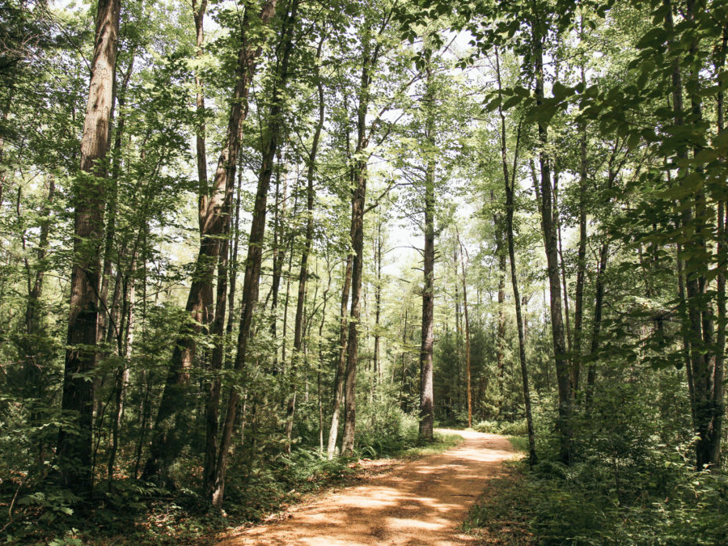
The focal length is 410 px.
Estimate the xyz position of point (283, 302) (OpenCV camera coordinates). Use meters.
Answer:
(-2.59, 0.93, 12.89)

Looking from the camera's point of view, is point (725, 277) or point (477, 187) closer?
point (725, 277)

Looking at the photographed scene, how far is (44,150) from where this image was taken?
9493mm

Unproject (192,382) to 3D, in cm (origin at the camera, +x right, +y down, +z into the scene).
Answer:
(-357, 227, 830)

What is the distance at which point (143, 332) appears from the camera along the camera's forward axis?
6.69m

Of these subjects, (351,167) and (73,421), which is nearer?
(73,421)

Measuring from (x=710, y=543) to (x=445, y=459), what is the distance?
8430 mm

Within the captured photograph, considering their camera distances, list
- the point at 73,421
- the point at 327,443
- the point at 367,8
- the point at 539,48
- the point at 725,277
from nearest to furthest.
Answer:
the point at 725,277 → the point at 539,48 → the point at 73,421 → the point at 367,8 → the point at 327,443

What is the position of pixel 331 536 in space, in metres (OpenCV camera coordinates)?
(-0.46, 3.64, 5.60)

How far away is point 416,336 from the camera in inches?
1360

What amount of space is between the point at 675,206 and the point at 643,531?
165 inches

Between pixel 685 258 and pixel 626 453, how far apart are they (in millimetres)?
5609

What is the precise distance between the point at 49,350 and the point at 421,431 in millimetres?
12612

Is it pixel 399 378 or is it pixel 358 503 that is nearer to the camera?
pixel 358 503

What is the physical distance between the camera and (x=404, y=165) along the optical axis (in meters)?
11.7

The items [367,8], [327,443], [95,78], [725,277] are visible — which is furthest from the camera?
[327,443]

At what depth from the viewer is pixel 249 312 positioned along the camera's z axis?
6.83m

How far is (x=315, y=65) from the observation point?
787 cm

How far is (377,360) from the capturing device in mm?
25871

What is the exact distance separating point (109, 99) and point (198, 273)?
132 inches

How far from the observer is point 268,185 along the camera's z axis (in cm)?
719

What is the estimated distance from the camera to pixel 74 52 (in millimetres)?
11340

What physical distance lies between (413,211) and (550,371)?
49.1 feet
